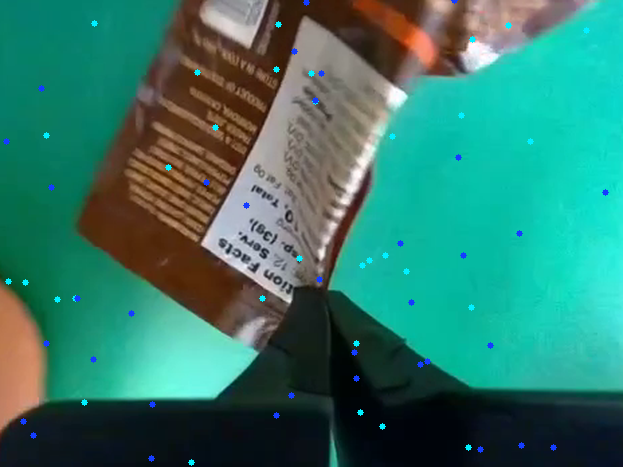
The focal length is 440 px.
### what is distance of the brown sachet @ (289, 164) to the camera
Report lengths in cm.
About 10.4 centimetres.

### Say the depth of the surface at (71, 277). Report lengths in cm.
About 12.6 centimetres.

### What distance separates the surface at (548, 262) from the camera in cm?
About 14.2 centimetres.

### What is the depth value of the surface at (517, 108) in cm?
About 11.9 centimetres.

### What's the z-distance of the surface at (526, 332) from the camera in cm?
About 15.5 centimetres.

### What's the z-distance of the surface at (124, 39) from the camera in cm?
About 10.0 centimetres.

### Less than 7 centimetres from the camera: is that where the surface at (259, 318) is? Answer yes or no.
No.

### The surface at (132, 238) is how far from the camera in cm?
About 11.2 centimetres.

